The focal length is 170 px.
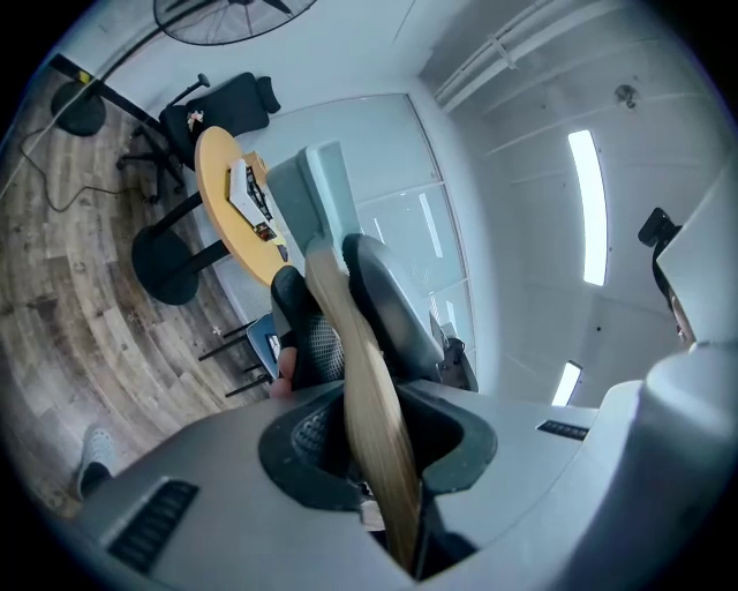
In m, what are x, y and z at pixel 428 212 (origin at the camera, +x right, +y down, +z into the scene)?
(0.555, -0.779, 1.536)

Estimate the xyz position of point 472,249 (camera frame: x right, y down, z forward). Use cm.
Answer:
(112.9, -49.1, 174.1)

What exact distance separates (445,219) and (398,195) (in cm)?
55.4

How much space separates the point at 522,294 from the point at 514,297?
0.167 metres

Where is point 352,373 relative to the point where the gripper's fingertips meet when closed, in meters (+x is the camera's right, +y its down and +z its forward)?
(-0.015, -0.021, -0.043)

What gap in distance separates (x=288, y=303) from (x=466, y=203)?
206.1 centimetres

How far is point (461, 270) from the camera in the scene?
1.795m

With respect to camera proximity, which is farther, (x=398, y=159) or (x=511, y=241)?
(x=511, y=241)

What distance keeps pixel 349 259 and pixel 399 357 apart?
0.055 m

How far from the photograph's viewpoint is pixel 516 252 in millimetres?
1866

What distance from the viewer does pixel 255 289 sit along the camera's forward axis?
1.340 meters

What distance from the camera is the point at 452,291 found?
1.836 meters

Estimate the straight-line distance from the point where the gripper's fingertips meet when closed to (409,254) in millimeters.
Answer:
1586

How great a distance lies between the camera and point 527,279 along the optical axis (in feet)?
6.535

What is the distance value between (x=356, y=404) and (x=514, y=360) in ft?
11.921

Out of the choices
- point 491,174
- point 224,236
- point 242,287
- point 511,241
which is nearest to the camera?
point 224,236

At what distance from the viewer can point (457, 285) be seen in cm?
183.0

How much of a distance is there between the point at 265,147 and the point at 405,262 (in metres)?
1.598

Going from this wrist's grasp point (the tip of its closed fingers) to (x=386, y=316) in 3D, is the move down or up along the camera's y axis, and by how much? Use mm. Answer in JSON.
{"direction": "up", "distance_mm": 43}

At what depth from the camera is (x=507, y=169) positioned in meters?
1.507

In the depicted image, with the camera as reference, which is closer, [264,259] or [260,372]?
[264,259]

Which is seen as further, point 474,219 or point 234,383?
point 474,219

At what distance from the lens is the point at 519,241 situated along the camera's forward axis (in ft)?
5.983

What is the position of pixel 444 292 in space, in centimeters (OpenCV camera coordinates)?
(80.4, -1.6, 180.4)

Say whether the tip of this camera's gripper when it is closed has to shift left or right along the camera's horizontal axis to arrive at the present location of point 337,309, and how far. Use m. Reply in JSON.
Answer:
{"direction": "left", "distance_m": 0.024}

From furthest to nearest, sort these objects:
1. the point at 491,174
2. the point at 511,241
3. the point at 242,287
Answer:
the point at 511,241
the point at 491,174
the point at 242,287

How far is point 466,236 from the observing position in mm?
1680
